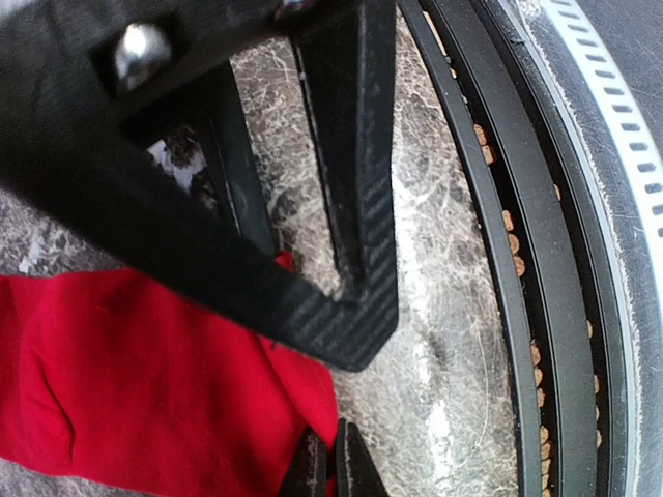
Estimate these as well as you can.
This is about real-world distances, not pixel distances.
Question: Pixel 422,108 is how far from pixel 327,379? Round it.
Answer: 10 cm

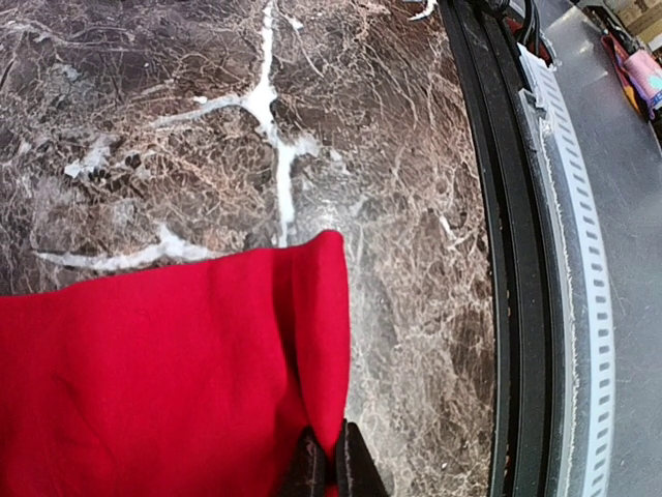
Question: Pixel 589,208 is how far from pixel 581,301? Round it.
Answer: 8 cm

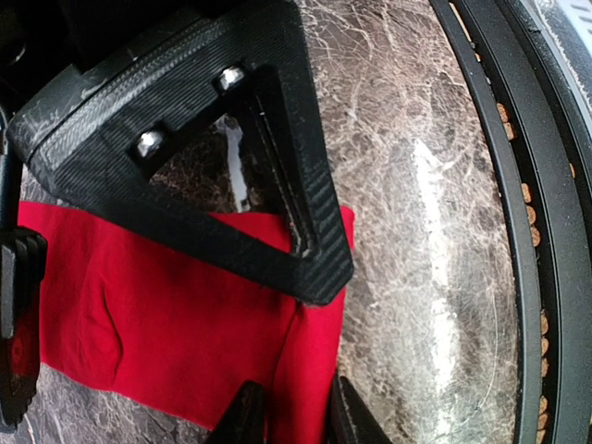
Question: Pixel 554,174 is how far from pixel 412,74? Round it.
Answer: 7 cm

